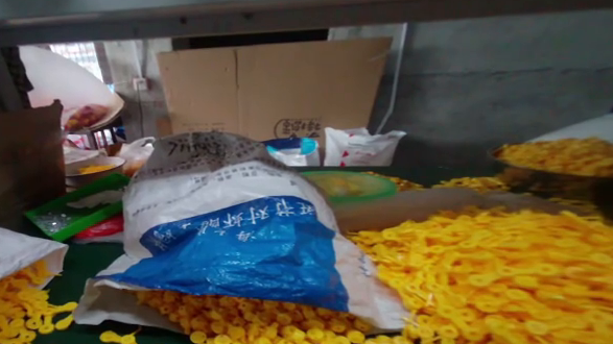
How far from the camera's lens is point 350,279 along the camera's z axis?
412 mm

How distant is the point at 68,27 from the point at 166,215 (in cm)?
45.9

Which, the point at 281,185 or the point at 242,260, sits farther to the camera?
the point at 281,185

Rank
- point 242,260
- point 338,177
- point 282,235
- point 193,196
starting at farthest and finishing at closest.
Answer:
point 338,177 → point 193,196 → point 282,235 → point 242,260

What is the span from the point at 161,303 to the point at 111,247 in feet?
0.918

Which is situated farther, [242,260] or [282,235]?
[282,235]

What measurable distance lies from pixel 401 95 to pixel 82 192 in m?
2.156

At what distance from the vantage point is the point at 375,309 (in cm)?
40.8

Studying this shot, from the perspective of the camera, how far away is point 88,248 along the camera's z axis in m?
0.546

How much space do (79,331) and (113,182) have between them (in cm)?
47.8

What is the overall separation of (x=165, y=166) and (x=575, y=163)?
0.893 metres

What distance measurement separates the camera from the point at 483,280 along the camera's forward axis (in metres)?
0.430

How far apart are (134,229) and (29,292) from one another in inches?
7.64

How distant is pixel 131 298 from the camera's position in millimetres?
383

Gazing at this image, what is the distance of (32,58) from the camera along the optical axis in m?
1.923

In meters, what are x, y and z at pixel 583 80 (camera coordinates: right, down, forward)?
(1.318, -0.559, 2.346)

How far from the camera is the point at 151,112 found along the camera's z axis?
7.347 feet

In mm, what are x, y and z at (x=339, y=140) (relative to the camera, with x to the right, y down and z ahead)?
(172, -242, 2284)

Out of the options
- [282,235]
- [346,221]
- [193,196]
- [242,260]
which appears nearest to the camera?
[242,260]

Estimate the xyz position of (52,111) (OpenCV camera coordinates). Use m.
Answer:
(-0.514, -0.178, 0.613)

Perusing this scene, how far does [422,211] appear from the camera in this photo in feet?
2.329

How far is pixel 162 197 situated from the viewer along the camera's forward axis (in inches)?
18.98

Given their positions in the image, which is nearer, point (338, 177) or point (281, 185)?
point (281, 185)
